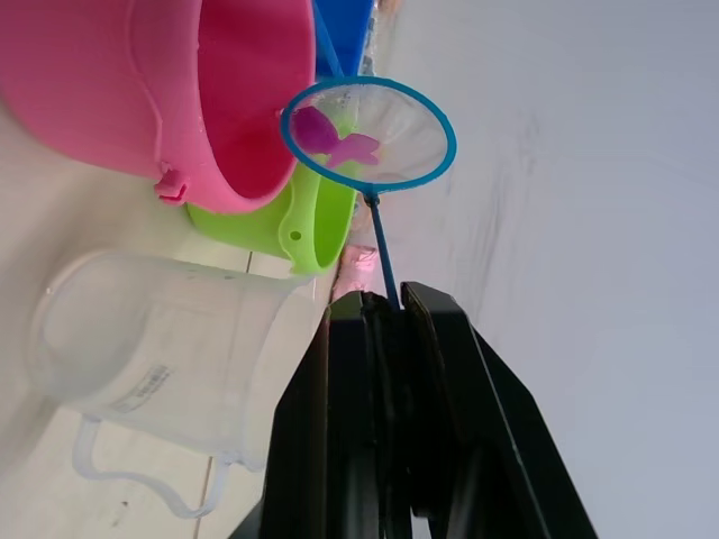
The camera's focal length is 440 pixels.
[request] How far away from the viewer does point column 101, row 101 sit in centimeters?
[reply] 14 cm
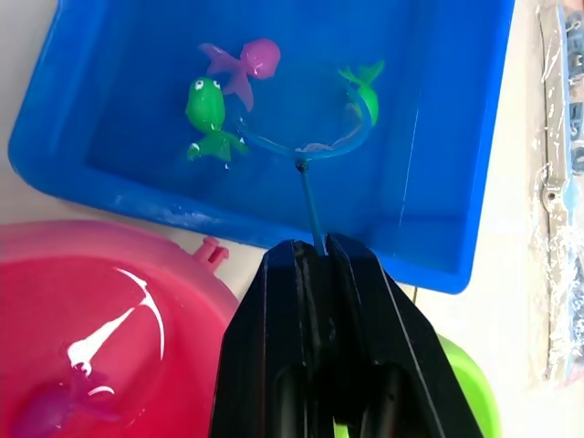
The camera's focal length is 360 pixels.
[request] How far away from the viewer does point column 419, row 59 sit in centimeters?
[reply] 23 cm
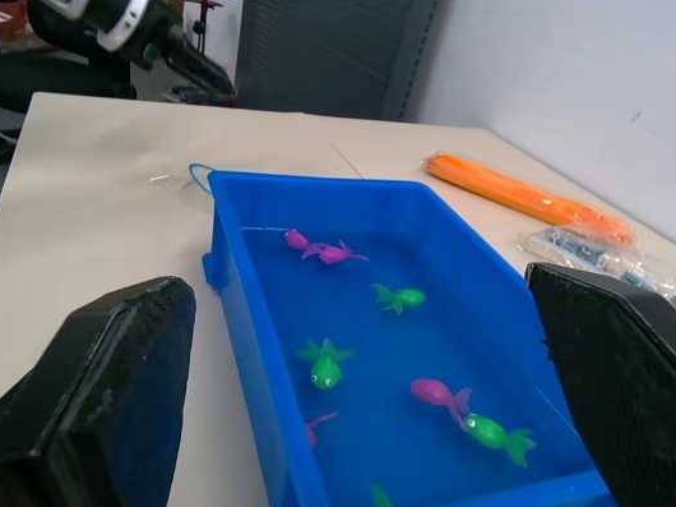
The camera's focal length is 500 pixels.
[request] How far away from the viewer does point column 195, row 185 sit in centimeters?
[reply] 51 cm
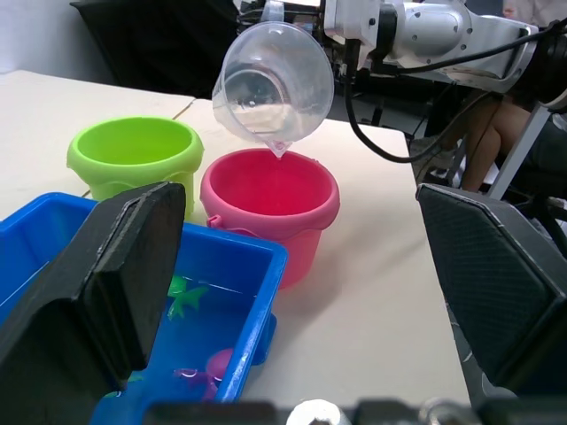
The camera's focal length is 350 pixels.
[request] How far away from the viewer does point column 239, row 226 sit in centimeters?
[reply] 26 cm
